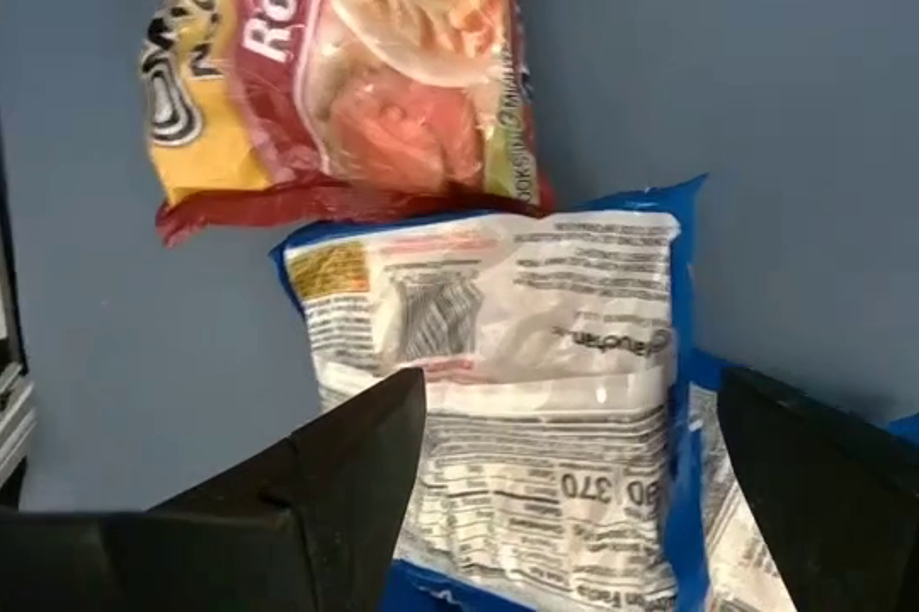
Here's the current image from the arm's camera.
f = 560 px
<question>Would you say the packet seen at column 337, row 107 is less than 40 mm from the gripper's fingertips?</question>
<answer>no</answer>
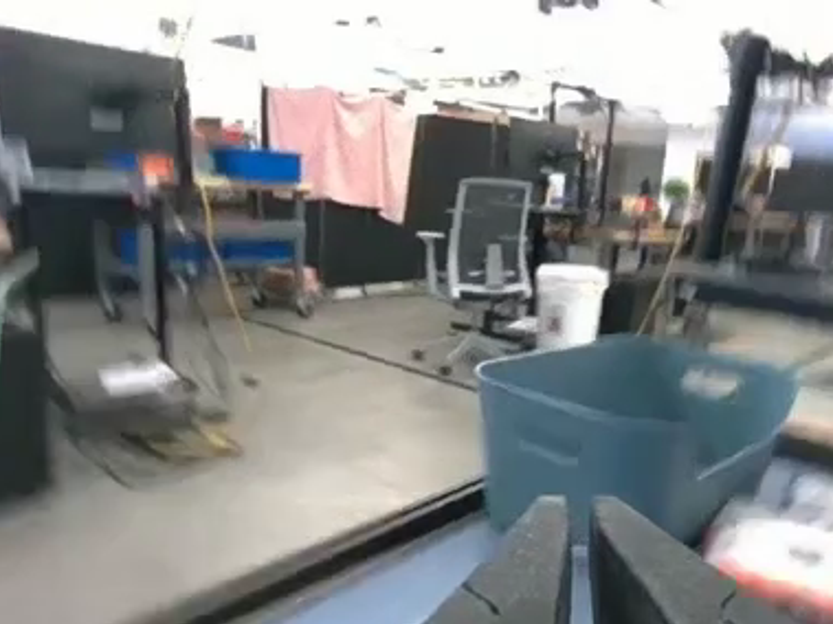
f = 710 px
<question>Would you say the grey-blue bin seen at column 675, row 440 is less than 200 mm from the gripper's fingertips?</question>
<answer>no</answer>
